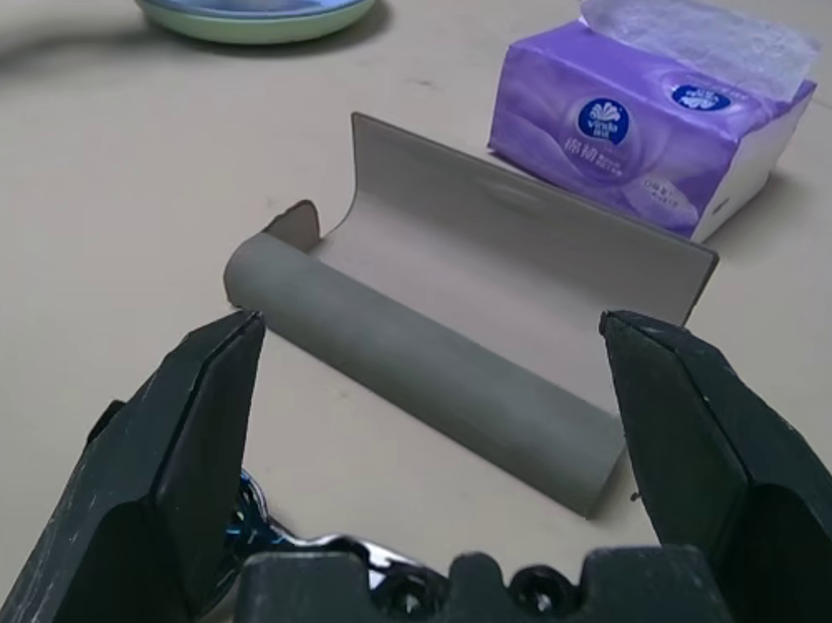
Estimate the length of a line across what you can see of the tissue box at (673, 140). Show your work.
True size ~ 13.6 cm
Edge pixels: (498, 95), (773, 166)
Apparent size = sqrt((773 - 498)**2 + (166 - 95)**2) = 284 px
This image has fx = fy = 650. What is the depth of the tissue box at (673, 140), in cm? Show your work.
Distance = focal length * true size / apparent size = 650 * 13.6 / 284 = 31.1 cm
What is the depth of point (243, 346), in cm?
11.0
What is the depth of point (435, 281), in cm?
27.2
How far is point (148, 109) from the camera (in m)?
0.38
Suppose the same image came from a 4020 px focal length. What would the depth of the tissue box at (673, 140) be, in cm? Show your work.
Distance = focal length * true size / apparent size = 4020 * 13.6 / 284 = 192.5 cm
